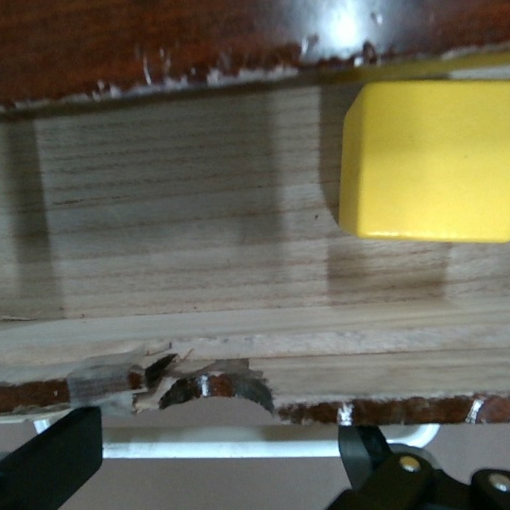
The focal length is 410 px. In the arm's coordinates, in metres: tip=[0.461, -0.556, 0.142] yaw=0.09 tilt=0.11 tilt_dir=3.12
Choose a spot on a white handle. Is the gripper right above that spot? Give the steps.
White handle: at (251, 448)
Where the gripper would land: (229, 384)
Gap right in the image ≈ 0.011 m
Gap up in the image ≈ -0.025 m
Image right, in the arm's axes = (cos(yaw), sin(yaw)) = (cos(0.09), sin(0.09)) = (0.996, 0.090)
Image up, in the arm's axes = (-sin(yaw), cos(yaw)) = (-0.090, 0.996)
Move = gap right · image right + gap up · image up = 0.011 · (0.996, 0.090) + (-0.025) · (-0.090, 0.996) = (0.013, -0.024) m
Goal = tip + move = (0.461, -0.556) + (0.013, -0.024) = (0.474, -0.580) m
Length of the move = √(0.013² + (-0.024)²) = 0.027 m
Lined up (within 0.02 m)? 0.027 ≥ 0.02, so no
